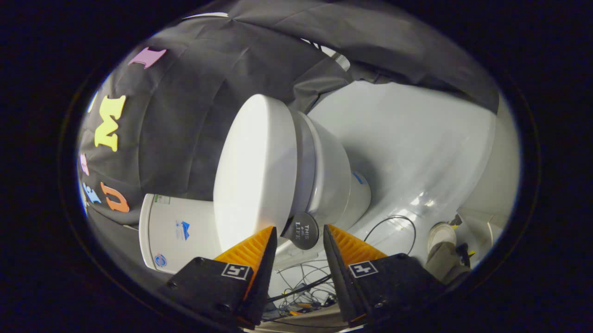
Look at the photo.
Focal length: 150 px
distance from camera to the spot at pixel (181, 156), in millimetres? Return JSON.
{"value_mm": 711}

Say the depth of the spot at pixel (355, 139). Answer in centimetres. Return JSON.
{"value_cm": 54.2}

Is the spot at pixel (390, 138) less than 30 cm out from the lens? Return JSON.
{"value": false}

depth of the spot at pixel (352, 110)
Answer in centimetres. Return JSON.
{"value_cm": 58.4}

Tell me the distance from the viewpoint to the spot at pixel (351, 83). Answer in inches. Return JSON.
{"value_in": 24.5}

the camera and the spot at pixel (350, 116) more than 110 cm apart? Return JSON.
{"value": false}

